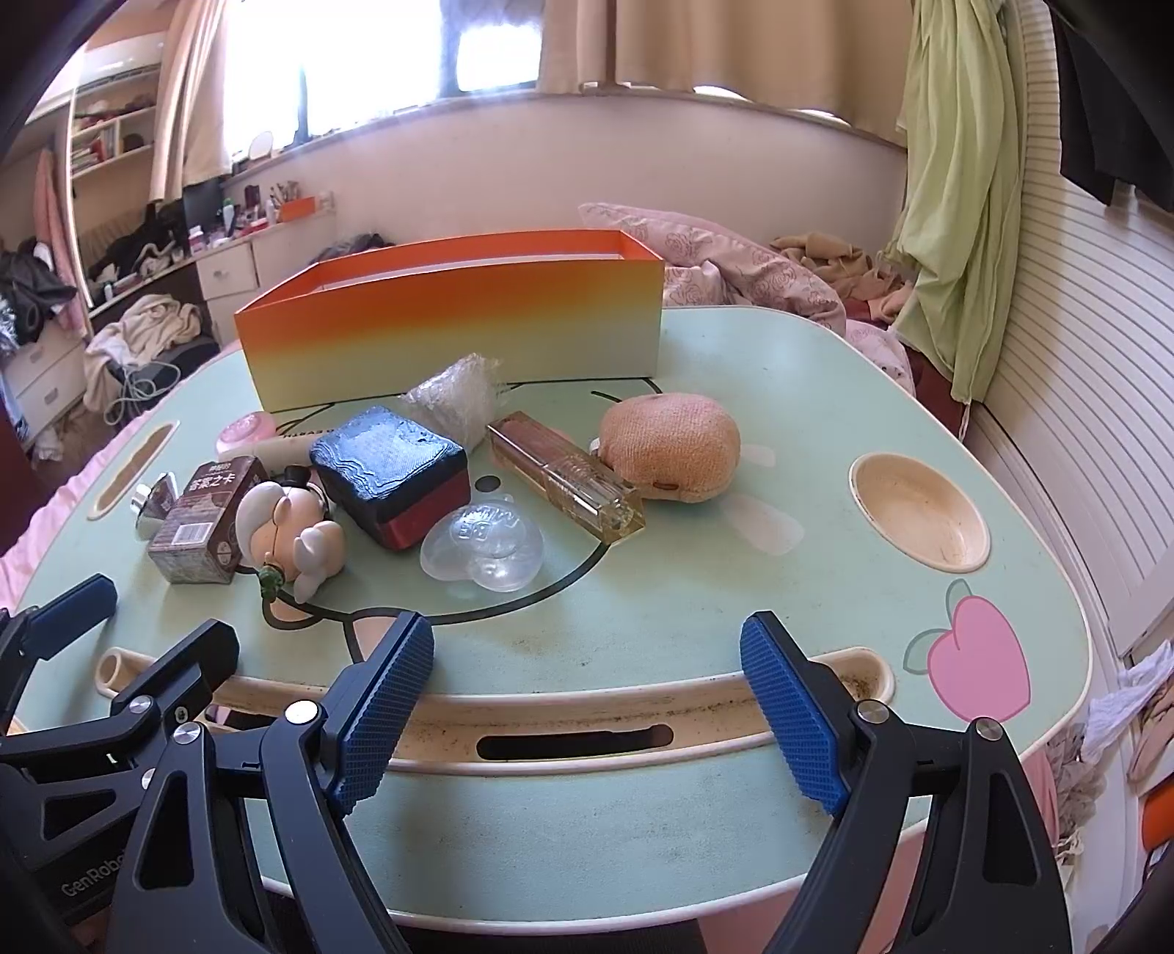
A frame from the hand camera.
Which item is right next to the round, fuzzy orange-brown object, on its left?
The clear, amber-tinted rectangular bottle-like object is next to it on the left.

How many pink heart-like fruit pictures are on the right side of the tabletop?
Just one.

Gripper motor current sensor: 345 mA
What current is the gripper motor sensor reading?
The gripper motor current sensor reads 345 mA.

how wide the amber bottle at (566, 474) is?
approx. 2.2 cm

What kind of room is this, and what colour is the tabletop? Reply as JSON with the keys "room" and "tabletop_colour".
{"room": "bedroom", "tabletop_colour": "light green"}

